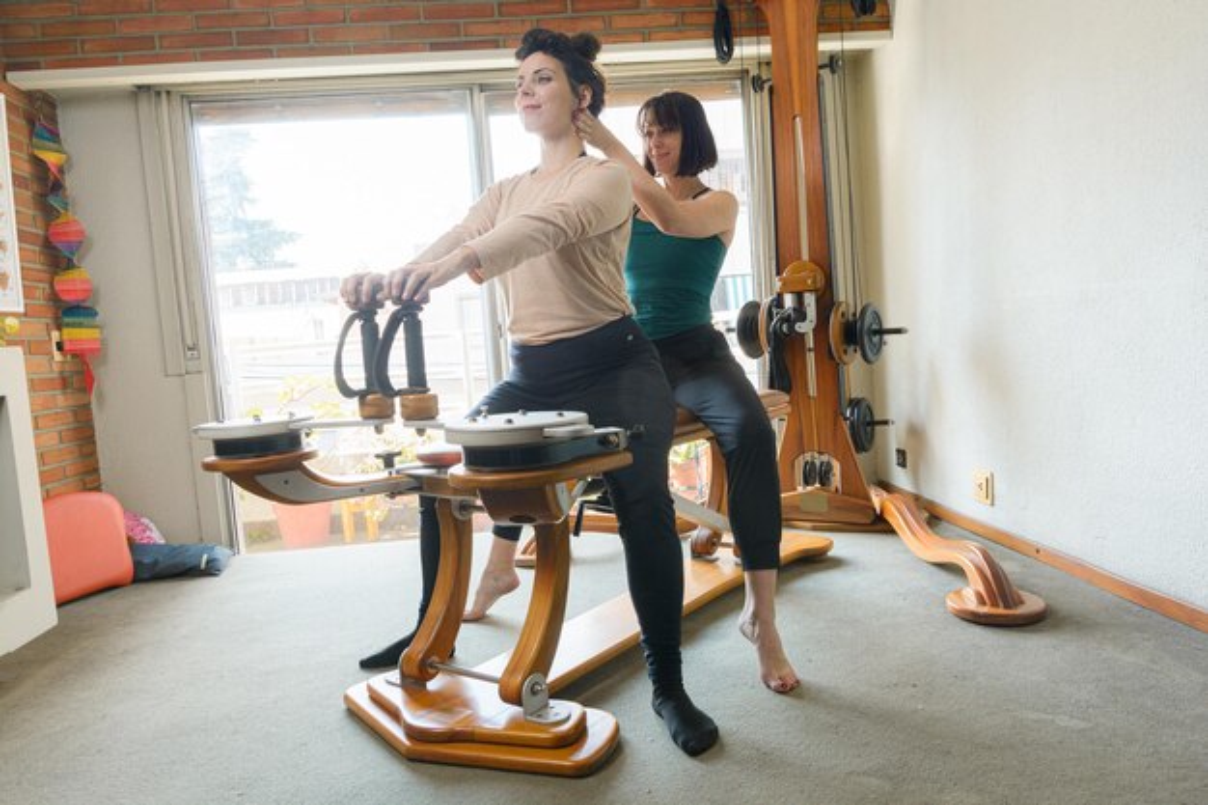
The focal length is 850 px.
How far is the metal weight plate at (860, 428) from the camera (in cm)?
335.0
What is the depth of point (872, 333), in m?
3.09
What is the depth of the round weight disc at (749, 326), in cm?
329.5
